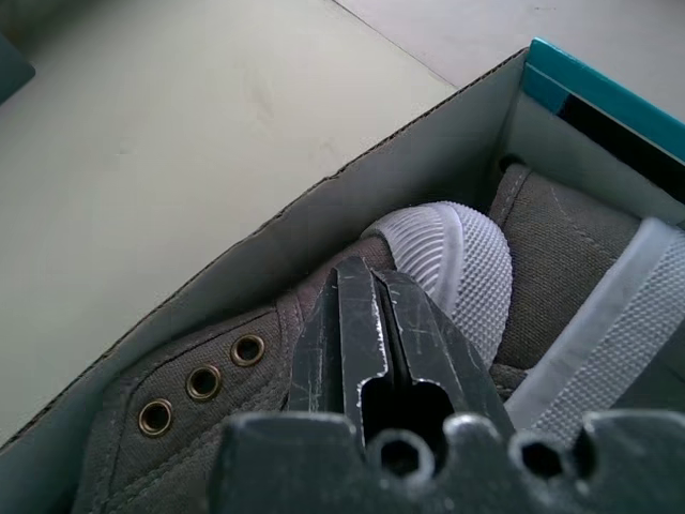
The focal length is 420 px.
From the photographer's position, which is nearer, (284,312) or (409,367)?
(409,367)

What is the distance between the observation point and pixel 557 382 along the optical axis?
90mm

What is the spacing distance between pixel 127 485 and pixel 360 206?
89mm

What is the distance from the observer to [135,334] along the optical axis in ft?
0.333

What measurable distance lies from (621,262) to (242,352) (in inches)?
3.62

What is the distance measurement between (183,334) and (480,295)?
0.244 feet

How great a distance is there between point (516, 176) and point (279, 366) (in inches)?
3.47

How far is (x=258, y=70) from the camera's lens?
0.805 ft

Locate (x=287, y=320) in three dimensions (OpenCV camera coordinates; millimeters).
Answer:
(-13, 16, 108)

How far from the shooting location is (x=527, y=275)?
10.4 centimetres

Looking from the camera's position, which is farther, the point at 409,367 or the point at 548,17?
the point at 548,17

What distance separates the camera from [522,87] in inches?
5.27

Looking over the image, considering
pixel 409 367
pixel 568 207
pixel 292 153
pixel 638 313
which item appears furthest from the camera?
pixel 292 153

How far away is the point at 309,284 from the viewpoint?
0.120m

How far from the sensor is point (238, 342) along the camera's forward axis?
10.5cm

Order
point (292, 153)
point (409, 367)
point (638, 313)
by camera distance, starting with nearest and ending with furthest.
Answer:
point (409, 367) < point (638, 313) < point (292, 153)

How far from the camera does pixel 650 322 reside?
0.304 feet

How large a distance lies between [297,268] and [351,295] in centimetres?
4.8

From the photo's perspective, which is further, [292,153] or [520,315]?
[292,153]

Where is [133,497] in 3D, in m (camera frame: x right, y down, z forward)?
(-0.044, 0.052, 0.091)

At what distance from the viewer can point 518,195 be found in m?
0.120

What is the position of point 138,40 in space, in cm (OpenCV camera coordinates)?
(-12.4, -13.5, 26.2)

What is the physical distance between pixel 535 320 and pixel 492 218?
1.30 inches
